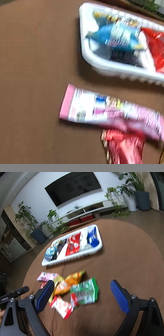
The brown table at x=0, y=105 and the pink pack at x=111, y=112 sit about 0.121m from each other.
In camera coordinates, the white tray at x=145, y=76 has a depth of 0.228m.
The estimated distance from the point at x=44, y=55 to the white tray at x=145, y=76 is 0.144m.
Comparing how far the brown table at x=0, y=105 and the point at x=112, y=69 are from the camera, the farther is the point at x=112, y=69.
